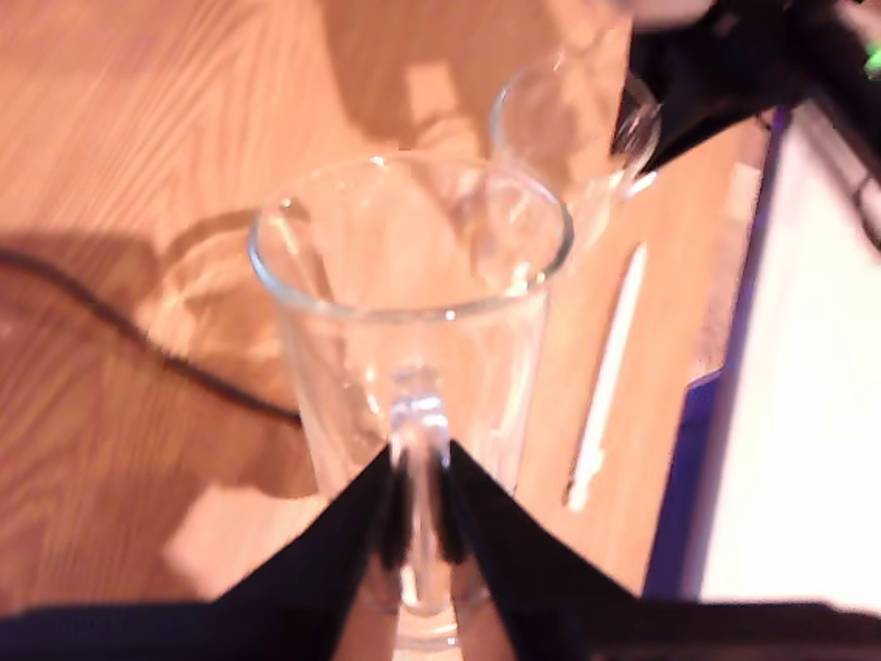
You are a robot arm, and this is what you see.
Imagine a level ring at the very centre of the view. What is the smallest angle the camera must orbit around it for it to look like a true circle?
18 deg.
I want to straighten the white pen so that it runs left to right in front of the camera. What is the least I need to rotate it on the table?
72 deg.
